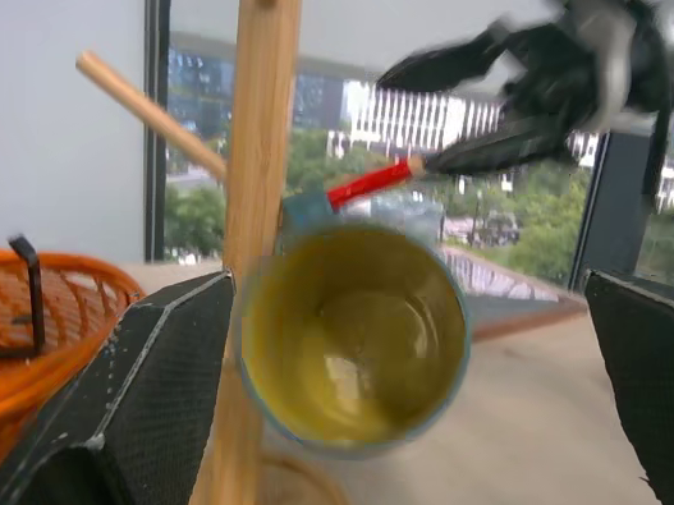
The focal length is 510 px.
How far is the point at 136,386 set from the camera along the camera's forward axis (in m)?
0.06

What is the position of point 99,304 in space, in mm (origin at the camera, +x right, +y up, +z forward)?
(-169, -37, 365)

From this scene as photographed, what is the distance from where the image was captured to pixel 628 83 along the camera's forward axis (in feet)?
0.79

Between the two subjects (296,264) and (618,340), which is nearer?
(618,340)

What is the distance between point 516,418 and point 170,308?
1.050ft

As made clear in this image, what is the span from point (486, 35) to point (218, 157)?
0.17m

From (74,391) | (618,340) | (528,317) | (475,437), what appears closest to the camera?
(74,391)

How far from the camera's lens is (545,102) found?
0.797 feet

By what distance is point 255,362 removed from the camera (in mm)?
192

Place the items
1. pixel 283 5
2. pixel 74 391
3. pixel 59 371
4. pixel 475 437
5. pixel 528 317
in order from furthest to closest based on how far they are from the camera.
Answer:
pixel 528 317
pixel 475 437
pixel 59 371
pixel 283 5
pixel 74 391

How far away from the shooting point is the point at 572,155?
23.6 centimetres

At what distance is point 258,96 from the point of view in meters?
0.18

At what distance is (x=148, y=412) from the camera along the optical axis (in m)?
0.07

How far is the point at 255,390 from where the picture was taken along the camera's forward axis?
18.7cm

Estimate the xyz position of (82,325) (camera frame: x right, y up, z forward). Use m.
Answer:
(-0.176, -0.051, 0.357)

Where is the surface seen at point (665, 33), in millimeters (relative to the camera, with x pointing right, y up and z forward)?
(167, 112, 246)

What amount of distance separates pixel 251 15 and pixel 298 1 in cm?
1.8

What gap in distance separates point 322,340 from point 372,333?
2.2 cm

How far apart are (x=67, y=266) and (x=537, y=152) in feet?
1.07

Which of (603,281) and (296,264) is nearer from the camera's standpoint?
(603,281)

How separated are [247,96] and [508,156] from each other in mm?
119

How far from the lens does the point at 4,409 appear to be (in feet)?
0.71
